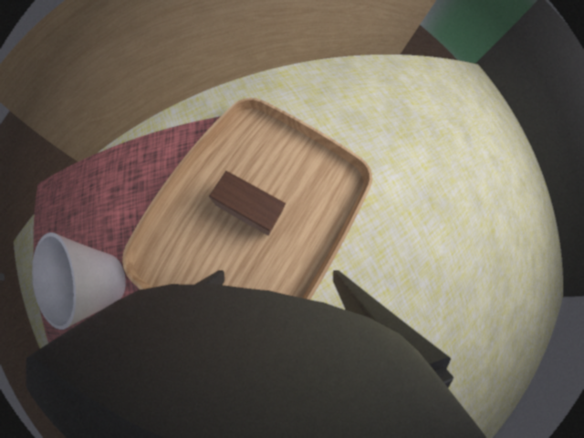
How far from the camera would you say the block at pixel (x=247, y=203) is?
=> Around 168 millimeters.
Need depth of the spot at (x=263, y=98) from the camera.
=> Around 235 millimeters.
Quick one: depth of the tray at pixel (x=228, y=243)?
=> Around 192 millimeters.
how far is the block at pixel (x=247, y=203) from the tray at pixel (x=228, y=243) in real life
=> Around 49 millimeters.
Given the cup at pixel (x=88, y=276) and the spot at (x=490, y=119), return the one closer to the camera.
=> The cup at pixel (x=88, y=276).
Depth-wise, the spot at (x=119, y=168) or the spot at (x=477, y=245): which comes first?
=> The spot at (x=119, y=168).
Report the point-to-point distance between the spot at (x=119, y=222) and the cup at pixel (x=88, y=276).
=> Around 91 millimeters.
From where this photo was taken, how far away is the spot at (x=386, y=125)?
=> Around 254 millimeters.
